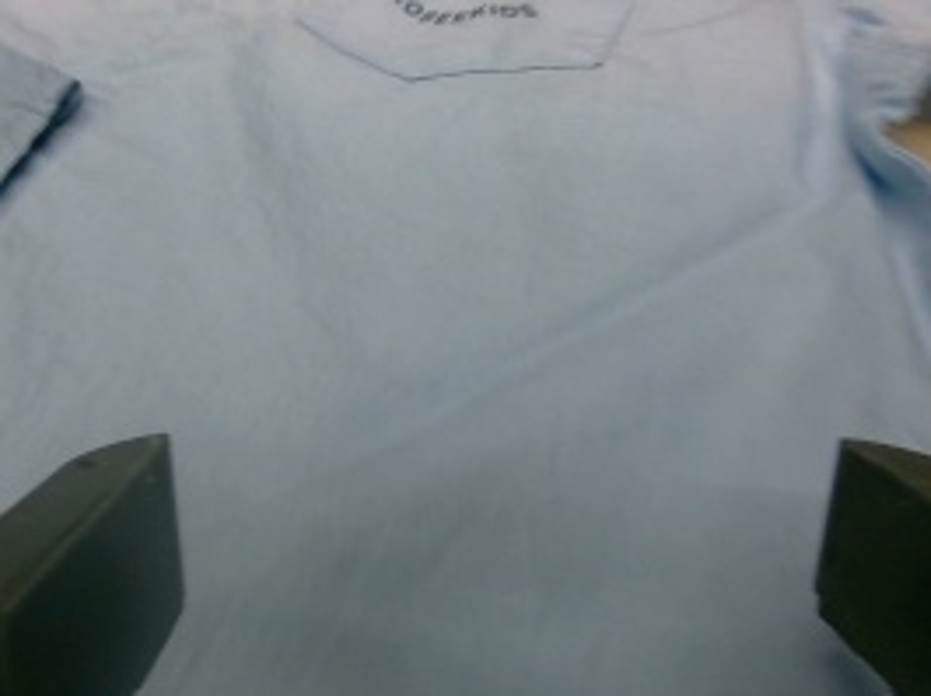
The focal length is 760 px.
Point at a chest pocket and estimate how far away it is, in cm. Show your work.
Location: (421, 40)
Endpoints: (327, 40), (614, 40)
Size in pixels = 614 - 327 = 287 px
True size ~ 7.7 cm
Depth = focal length * true size / size in pixels = 760 * 7.7 / 287 = 20.4 cm
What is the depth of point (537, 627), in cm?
12.1
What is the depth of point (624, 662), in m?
0.118
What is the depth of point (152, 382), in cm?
15.0
